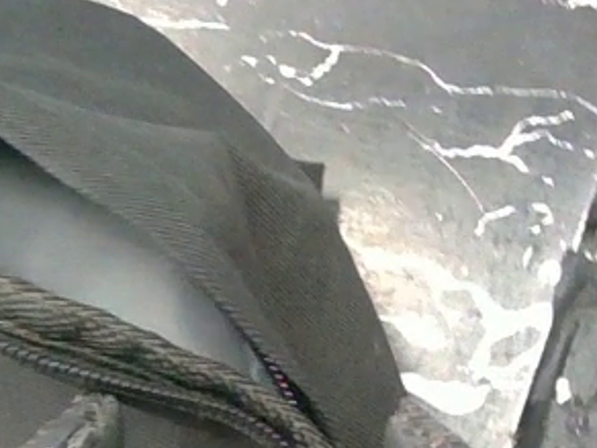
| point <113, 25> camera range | 255mm |
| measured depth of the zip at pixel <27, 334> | 164mm |
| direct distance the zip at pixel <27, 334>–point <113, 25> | 119mm |
